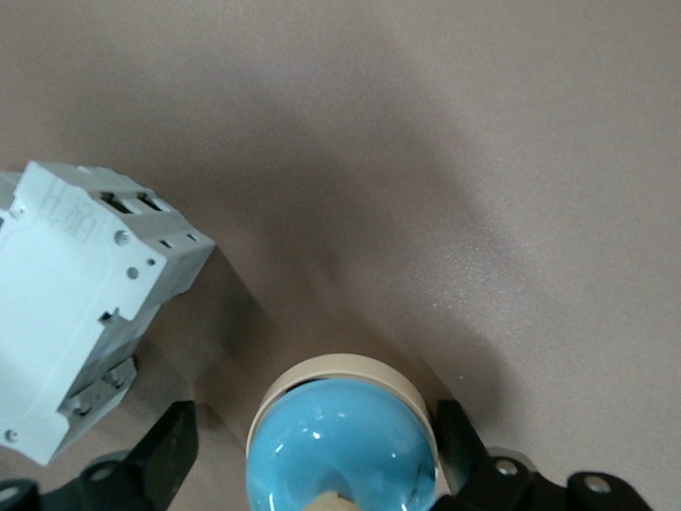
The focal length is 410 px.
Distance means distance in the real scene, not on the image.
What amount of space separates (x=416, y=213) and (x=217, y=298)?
73mm

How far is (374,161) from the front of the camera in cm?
13.1

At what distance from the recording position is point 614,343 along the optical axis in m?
0.14

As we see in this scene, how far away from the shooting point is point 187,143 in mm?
133

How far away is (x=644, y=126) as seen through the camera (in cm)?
12.4

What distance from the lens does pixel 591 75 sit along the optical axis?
0.403 feet

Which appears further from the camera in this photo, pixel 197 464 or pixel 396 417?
pixel 197 464

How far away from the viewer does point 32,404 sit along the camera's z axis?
112mm

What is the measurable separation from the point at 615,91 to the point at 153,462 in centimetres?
17.4

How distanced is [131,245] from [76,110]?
6.4 cm

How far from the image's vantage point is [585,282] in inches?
5.21

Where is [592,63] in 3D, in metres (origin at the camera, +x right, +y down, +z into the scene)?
(0.075, -0.058, 0.122)

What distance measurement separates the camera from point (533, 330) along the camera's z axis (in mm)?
136

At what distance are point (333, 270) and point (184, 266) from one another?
4.6cm

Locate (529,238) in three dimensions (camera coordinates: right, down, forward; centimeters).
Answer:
(6.0, -0.6, 13.1)

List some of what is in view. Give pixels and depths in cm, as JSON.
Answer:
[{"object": "blue bell", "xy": [341, 448], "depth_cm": 11.2}]

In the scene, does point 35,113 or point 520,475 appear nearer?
point 520,475

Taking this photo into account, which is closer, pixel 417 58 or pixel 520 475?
pixel 520 475
